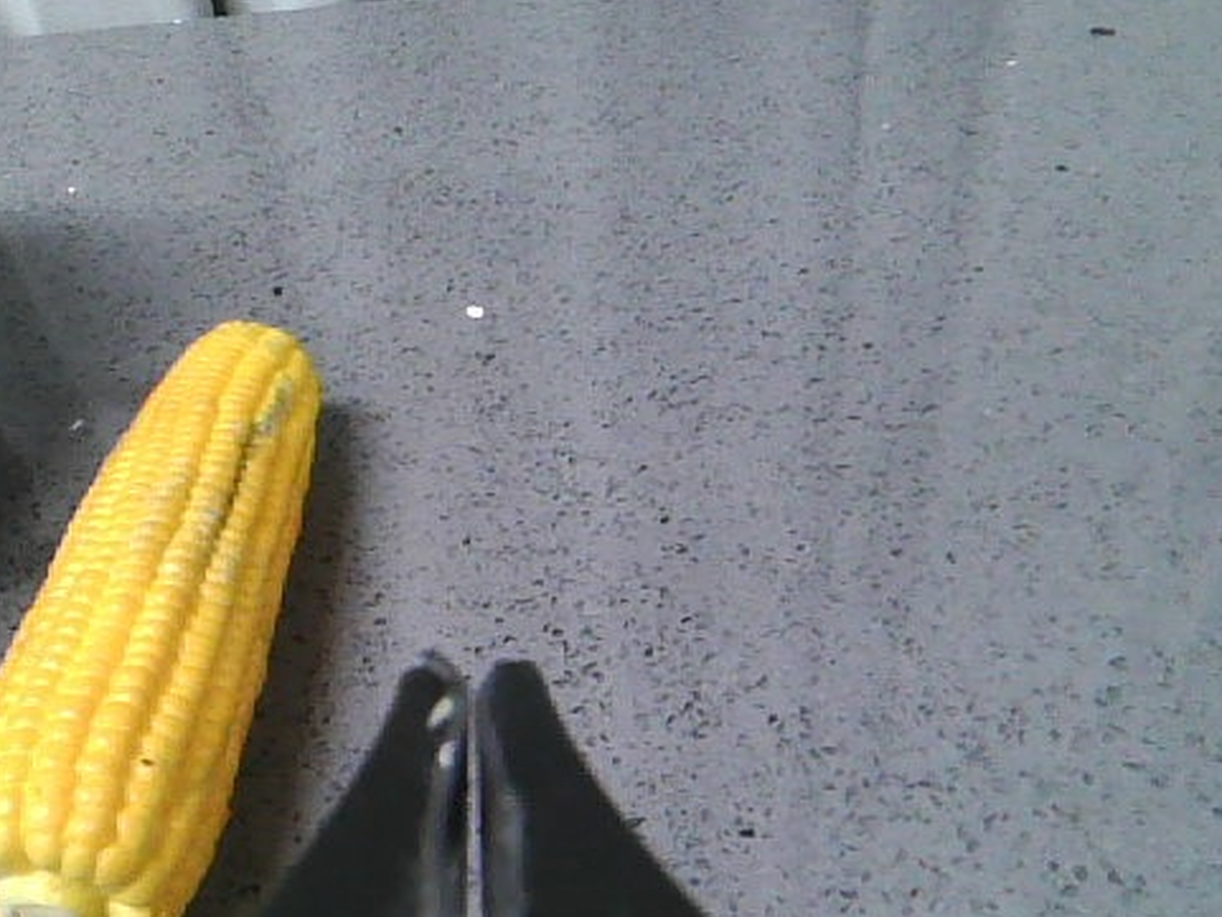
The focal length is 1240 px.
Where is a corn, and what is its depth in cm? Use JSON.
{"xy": [85, 803], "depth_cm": 20.4}
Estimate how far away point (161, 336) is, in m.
0.383
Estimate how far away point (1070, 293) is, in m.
0.345
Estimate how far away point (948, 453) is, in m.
0.303
